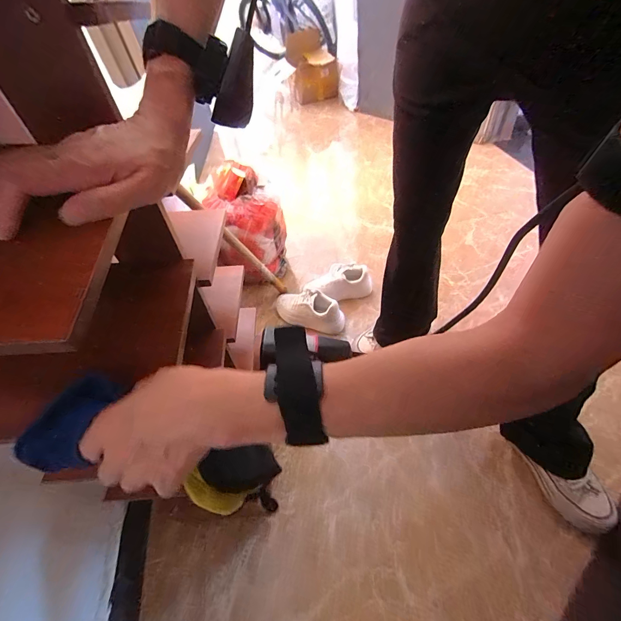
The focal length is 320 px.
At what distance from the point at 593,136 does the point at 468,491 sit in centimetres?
69.4

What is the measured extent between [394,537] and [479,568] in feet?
0.546

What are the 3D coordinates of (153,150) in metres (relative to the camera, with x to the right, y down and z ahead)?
(-0.112, -0.114, 0.228)

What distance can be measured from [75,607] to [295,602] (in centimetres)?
37.2

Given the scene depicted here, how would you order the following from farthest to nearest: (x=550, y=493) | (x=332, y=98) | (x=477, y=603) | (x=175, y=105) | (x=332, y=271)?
(x=332, y=98)
(x=332, y=271)
(x=550, y=493)
(x=477, y=603)
(x=175, y=105)

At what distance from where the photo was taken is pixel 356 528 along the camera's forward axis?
682 mm

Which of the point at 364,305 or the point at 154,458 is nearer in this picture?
the point at 154,458

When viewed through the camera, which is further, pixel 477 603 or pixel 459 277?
pixel 459 277

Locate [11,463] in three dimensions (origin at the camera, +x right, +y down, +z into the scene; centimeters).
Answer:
(-43.7, 22.3, 46.7)

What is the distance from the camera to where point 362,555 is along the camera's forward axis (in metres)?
0.655

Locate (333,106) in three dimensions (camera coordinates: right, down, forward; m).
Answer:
(0.176, -1.534, 2.404)

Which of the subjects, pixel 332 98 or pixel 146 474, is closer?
pixel 146 474

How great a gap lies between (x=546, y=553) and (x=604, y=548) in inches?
3.74

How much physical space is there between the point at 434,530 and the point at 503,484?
0.194m

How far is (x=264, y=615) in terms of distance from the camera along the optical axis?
60.3cm

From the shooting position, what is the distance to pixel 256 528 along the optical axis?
0.685m

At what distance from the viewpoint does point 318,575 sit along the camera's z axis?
63.9cm

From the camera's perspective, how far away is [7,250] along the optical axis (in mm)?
206

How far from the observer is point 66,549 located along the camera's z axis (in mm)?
516

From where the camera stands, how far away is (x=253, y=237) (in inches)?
38.45

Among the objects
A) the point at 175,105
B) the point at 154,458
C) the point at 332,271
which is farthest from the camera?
the point at 332,271

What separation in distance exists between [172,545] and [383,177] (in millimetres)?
1559

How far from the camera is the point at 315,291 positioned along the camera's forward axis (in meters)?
0.972
